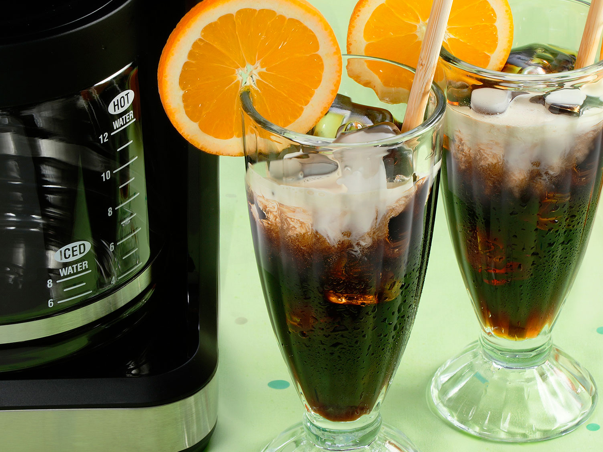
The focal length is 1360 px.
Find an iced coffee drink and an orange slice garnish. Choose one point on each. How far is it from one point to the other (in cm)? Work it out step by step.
Iced coffee drink: pixel (524, 215), depth ≈ 59.0 cm
Orange slice garnish: pixel (250, 61), depth ≈ 55.1 cm
Difference across the image ≈ 13.2 cm
Depth difference = 59.0 - 55.1 = 3.9 cm
Distance = sqrt(difference across the image^2 + depth difference^2) = sqrt(13.2^2 + 3.9^2) = 13.8 cm
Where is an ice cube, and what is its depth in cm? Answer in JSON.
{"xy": [539, 59], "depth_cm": 60.7}
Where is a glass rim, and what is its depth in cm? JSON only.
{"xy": [328, 141], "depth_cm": 51.3}
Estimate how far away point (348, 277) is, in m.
0.55
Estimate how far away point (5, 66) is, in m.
0.52
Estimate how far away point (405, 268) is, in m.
0.56
